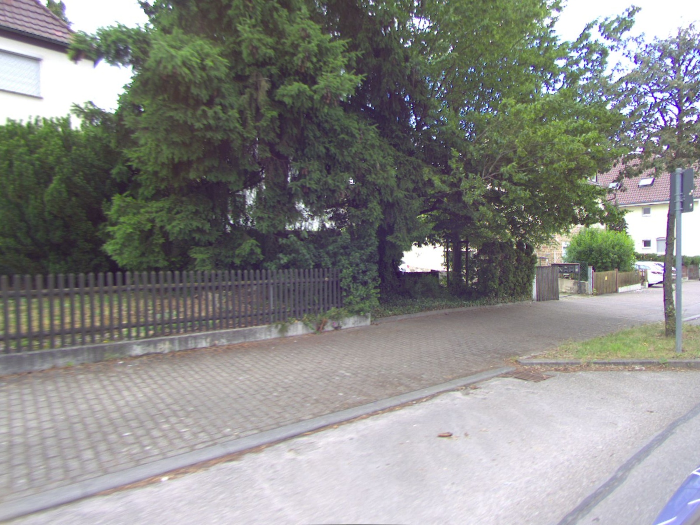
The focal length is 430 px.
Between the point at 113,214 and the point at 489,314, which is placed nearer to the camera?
the point at 113,214

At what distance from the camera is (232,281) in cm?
708

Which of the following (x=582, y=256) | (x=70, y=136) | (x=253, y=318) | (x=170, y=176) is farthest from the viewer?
(x=582, y=256)

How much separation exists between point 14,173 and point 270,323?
5372mm

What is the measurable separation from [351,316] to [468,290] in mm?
5916

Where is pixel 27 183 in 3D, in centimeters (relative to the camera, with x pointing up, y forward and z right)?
(137, 798, -585)

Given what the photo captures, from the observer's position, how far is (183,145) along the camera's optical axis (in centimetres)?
672

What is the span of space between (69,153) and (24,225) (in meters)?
1.65

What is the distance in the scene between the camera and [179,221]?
25.3 feet

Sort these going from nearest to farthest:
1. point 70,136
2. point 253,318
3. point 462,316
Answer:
1. point 253,318
2. point 70,136
3. point 462,316

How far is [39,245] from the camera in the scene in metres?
8.61

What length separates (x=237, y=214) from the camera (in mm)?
8372

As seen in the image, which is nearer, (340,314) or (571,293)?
(340,314)

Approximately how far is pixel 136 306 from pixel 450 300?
7.81m

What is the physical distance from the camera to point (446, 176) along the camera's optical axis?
9.95 meters

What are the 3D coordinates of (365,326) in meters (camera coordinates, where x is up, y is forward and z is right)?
(-1.23, 8.73, 0.32)

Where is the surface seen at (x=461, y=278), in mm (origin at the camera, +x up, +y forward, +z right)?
(-525, 14594, 3775)

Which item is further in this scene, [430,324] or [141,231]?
[430,324]

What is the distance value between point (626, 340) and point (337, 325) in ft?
16.7

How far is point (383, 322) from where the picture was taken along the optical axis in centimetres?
923

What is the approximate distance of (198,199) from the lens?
805 centimetres

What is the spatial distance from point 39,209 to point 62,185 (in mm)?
652

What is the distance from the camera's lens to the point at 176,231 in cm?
767
